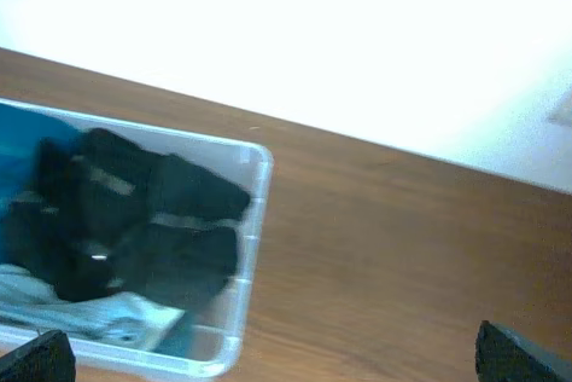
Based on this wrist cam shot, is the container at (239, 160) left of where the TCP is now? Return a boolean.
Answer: True
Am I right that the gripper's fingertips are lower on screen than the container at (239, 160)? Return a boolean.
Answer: True.
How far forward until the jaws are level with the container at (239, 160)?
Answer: Roughly 40.6 cm.
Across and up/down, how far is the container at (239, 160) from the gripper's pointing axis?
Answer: Left: 2.7 cm and down: 8.1 cm.
